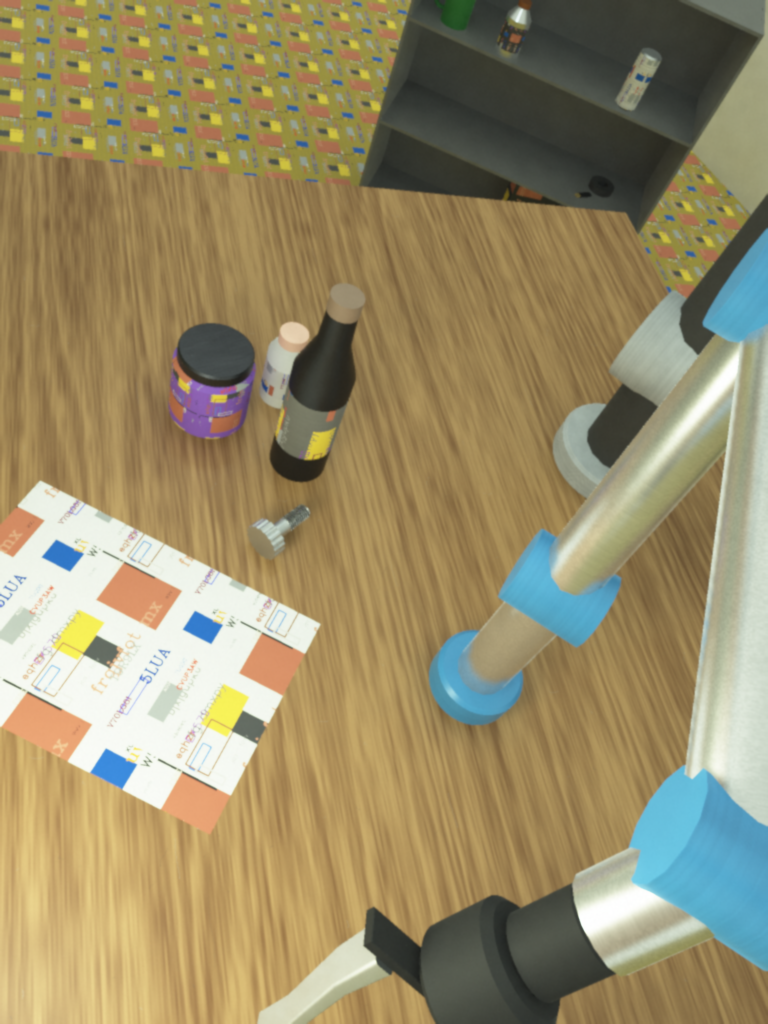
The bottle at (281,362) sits 86 centimeters from the camera.
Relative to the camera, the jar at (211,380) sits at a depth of 79 centimeters.
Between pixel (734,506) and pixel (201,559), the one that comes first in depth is pixel (734,506).
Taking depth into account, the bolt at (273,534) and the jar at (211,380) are 16 centimeters apart.
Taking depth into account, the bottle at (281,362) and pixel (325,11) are 280 centimeters apart.
